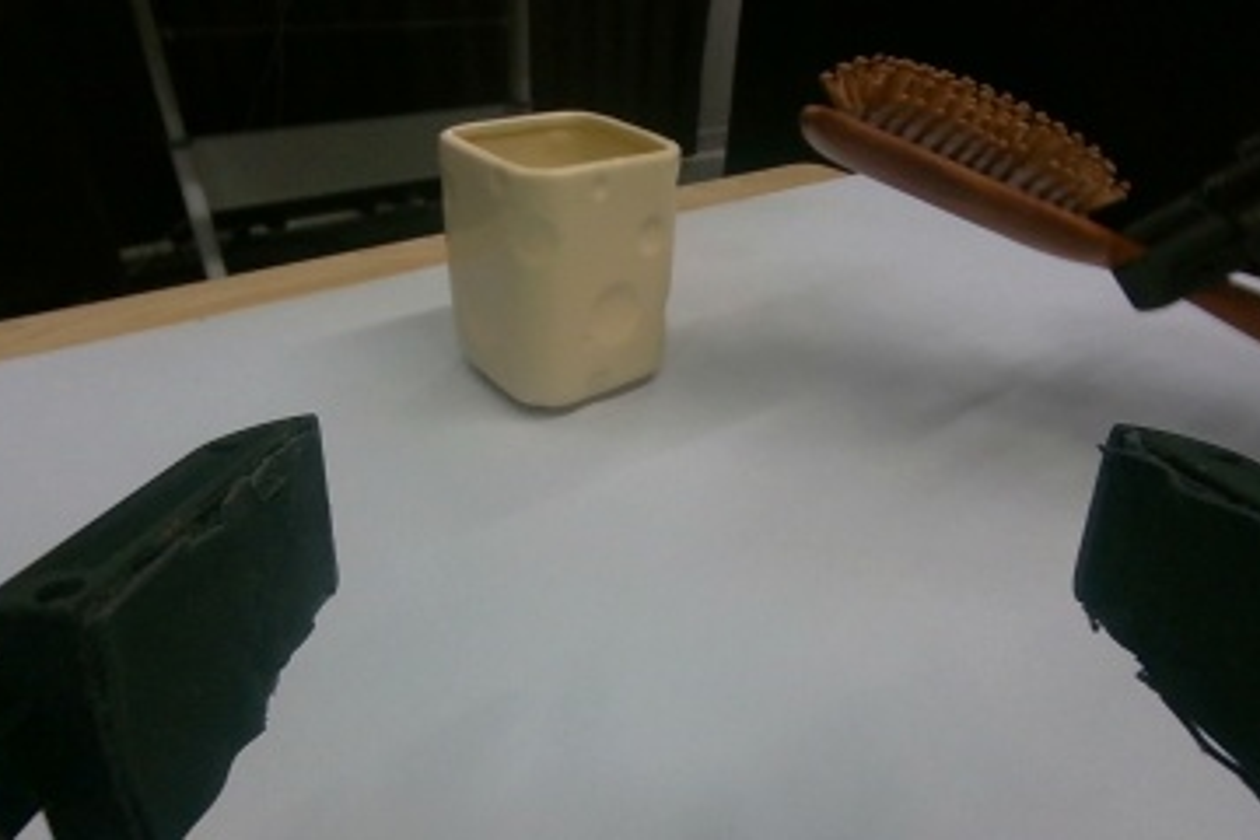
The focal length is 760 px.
Which way, right or left in the image, would the hairbrush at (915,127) be shoved if the cup were pushed straight into it?
a. right b. left
=> a
Split the photo with one vertical cut so the hairbrush and the cup land in different parts: is the hairbrush in the left or right part?
a. left b. right
=> b
